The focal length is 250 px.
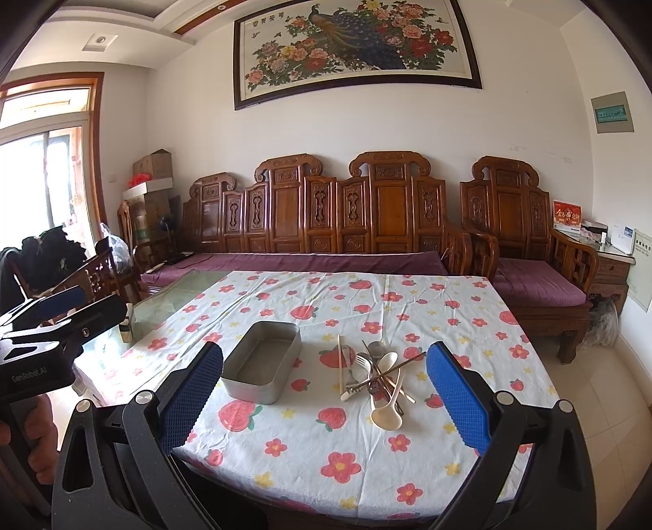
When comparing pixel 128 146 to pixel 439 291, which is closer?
pixel 439 291

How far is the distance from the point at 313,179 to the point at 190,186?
1204 mm

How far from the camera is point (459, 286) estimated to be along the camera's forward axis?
0.795 m

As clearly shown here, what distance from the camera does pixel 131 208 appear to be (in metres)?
1.585

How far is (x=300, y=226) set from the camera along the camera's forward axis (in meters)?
1.677

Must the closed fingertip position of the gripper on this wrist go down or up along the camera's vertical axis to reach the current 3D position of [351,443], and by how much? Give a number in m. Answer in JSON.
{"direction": "down", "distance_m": 0.230}

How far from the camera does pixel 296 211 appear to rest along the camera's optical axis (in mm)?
1670

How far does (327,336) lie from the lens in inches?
24.19

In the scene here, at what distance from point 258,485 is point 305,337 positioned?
0.389m

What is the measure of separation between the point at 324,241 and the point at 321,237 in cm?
3.5

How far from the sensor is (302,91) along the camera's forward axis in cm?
141.3

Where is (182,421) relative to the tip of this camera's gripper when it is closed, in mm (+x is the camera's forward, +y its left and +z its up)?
(-57, 55, -19)

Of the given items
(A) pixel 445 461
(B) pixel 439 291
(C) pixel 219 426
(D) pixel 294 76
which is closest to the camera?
(A) pixel 445 461

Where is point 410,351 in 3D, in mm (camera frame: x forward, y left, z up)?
(529, -195, -172)

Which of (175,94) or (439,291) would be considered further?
(175,94)

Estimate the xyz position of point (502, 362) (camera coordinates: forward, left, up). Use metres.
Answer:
(0.433, -0.397, -0.195)

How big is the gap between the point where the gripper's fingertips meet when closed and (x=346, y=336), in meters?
0.496

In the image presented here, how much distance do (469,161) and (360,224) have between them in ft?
2.818

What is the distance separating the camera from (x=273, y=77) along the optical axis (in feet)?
4.614

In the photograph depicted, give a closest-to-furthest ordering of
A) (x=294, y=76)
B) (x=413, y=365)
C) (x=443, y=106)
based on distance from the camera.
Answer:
(x=413, y=365) → (x=443, y=106) → (x=294, y=76)

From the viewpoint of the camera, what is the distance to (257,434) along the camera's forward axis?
354 mm

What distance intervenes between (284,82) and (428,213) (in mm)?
1374

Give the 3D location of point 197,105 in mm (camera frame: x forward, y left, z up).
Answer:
(1648, 1139, 1516)

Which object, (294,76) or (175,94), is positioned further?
(175,94)

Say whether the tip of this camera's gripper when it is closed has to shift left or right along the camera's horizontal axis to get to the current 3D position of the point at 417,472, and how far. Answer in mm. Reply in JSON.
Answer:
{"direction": "right", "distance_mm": 135}

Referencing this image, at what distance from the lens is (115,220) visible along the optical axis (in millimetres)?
1680

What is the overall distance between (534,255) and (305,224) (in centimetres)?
158.3
